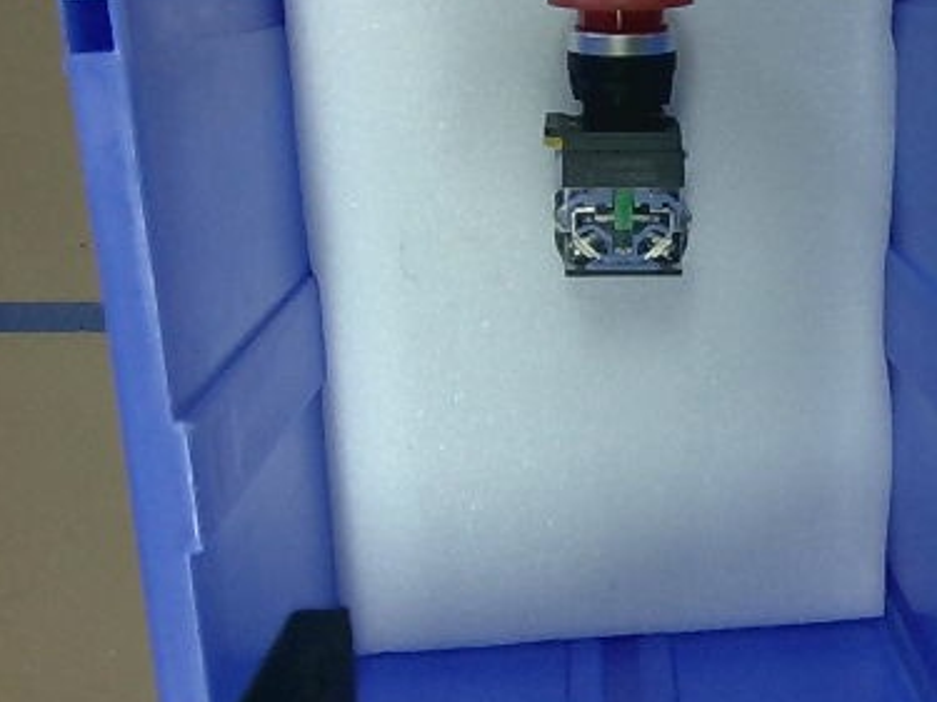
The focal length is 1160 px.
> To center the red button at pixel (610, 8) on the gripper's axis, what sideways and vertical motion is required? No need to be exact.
left by 1 in, up by 4 in
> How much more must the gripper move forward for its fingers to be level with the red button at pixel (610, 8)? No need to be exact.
6 in
